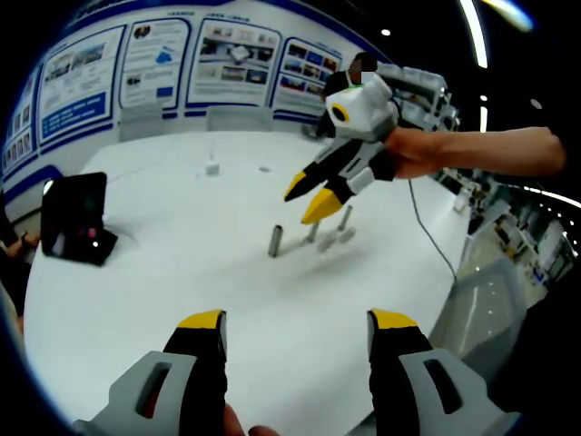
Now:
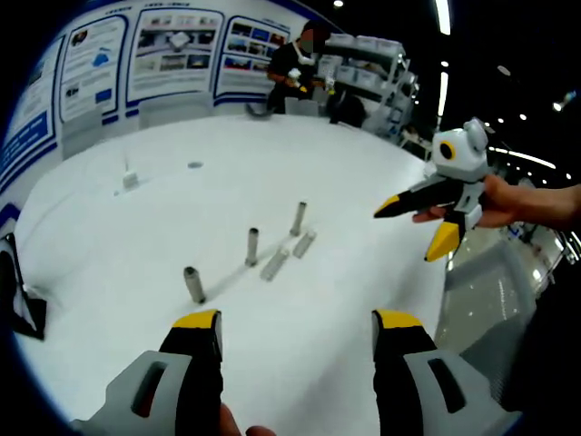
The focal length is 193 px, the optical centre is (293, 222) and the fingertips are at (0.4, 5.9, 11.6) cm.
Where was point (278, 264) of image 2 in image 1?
[327, 245]
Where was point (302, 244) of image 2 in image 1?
[345, 236]
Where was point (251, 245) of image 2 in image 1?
[313, 228]
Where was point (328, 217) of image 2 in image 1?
[370, 220]
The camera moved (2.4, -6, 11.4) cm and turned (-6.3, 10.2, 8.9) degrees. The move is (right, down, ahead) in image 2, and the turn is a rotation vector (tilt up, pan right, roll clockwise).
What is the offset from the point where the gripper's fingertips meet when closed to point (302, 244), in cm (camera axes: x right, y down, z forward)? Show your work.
In image 1: (345, 236)
Lens distortion: small
Corrected for the turn = (345, 236) rotated by (6.3, -10.2, -8.9) degrees = (309, 209)
Disparity in y = 209 - 244 = -35 px
Pixels from centre = 209 - 222 = -13 px
Depth = (focal length * move down - pixels from centre * move ahead) / disparity = (193 * (-6) - (-13) * 11.4) / (-35) = (-1158 - (-148.2)) / (-35) = -1009.8 / (-35) = 28.9 cm
Right of the camera = (x - centre x) * depth / focal length = (302 - 293) * 28.9 / 193 = 1.3 cm
Down from the camera = (y - centre y) * depth / focal length = (244 - 222) * 28.9 / 193 = 3.3 cm
From the fingertips = (right, down, depth) - fingertips = (1.3, 3.3, 28.9) - (0.4, 5.9, 11.6) = (0.9, -2.6, 17.3) cm
Would the fingertips close on that exact spot? no
